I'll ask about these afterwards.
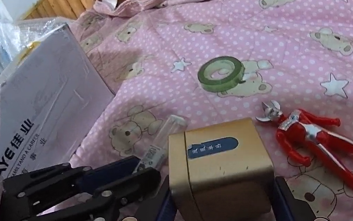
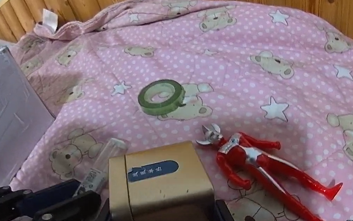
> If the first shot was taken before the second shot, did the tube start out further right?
Yes.
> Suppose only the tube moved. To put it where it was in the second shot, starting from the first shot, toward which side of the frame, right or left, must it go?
Left.
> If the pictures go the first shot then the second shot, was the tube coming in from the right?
Yes.
